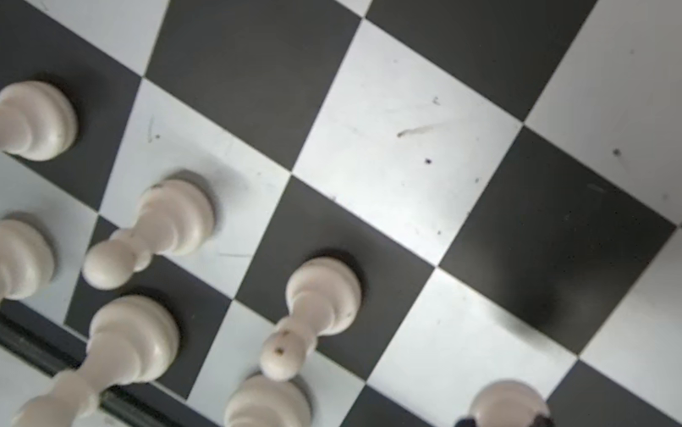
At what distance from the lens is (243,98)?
12.4 cm

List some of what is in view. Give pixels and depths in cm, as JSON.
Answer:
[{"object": "white pawn", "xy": [503, 402], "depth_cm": 9.9}]

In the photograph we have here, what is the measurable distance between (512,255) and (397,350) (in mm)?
36

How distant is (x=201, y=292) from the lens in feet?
0.49

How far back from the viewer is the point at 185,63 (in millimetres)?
126

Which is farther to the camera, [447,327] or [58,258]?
[58,258]

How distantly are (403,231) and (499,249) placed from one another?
0.02m

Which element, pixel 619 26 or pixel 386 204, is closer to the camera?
pixel 619 26

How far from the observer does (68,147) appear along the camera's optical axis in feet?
0.48

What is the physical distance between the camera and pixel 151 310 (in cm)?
15.2

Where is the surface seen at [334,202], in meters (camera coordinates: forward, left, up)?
(0.125, 0.000, 0.003)

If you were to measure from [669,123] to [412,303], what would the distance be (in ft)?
0.21

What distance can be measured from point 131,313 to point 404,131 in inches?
3.04

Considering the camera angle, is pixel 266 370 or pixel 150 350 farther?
pixel 150 350

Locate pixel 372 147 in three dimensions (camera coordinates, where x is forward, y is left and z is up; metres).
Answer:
(0.117, -0.007, 0.013)

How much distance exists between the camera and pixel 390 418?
0.473 ft

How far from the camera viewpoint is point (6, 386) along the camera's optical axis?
226 mm

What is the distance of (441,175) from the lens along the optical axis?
113 millimetres
